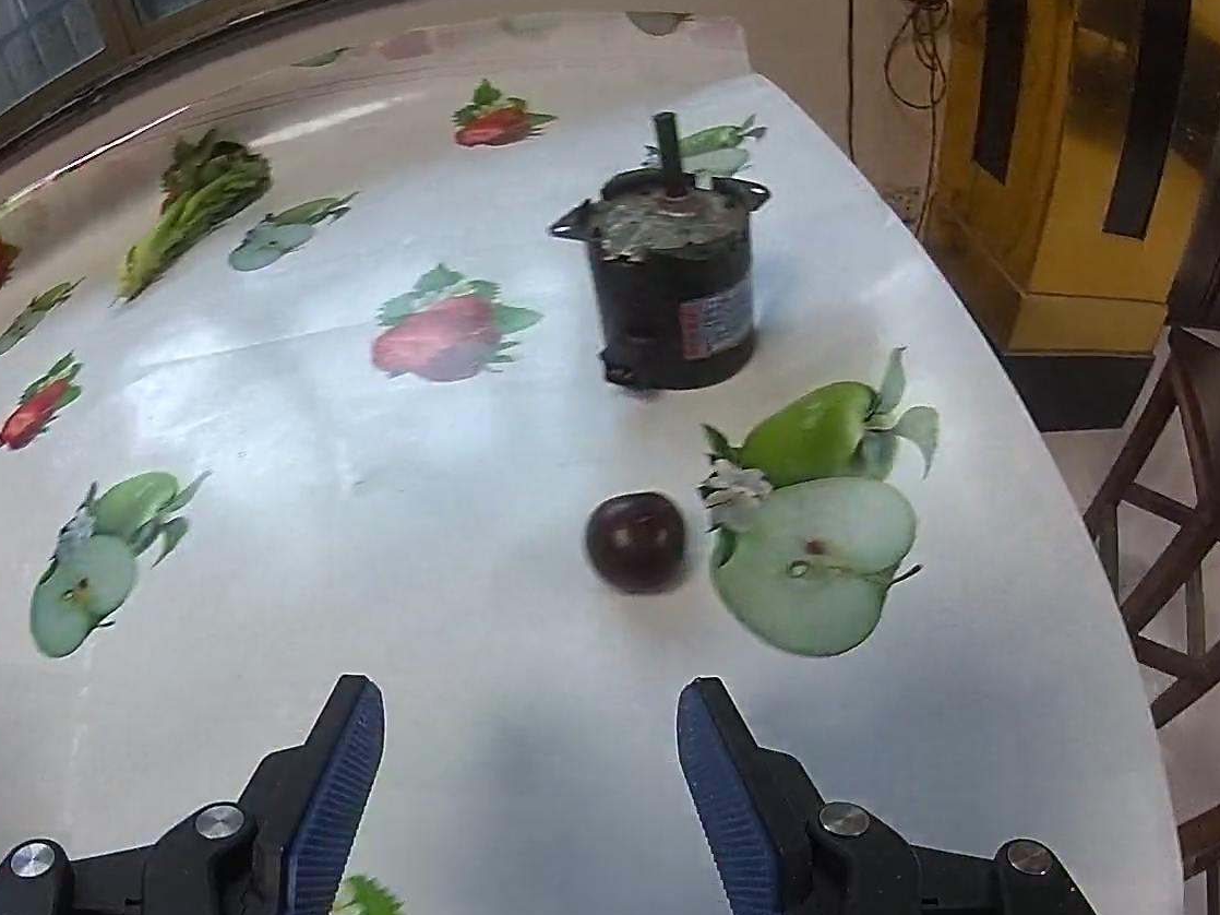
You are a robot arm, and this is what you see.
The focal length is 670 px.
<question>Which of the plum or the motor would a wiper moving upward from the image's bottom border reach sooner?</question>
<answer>the plum</answer>
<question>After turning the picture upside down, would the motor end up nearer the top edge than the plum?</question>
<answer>no</answer>
